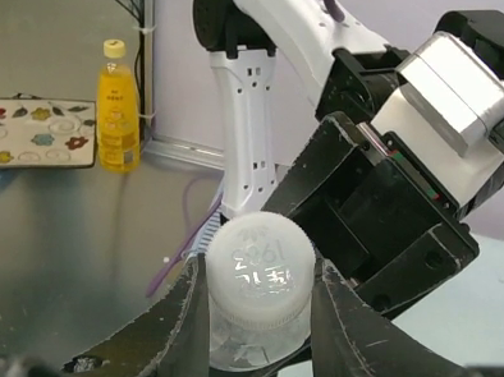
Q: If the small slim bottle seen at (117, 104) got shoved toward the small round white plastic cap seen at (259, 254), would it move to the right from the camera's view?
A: yes
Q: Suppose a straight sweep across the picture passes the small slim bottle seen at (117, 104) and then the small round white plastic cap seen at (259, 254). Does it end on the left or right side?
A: right
